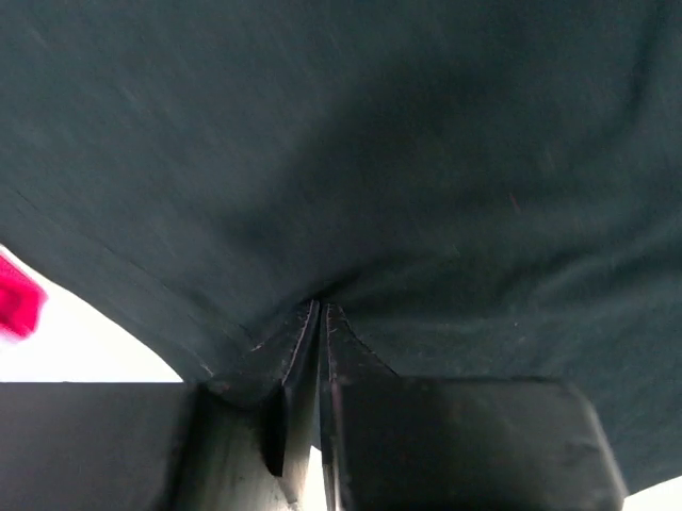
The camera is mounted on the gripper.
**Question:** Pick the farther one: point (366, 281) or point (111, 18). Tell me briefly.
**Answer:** Farther: point (366, 281)

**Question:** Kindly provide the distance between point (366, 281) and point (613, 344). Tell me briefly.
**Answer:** 9.4 cm

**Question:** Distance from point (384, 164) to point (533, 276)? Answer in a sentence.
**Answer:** It's about 6.2 cm.

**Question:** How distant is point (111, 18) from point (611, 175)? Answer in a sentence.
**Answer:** I get 14.4 cm.

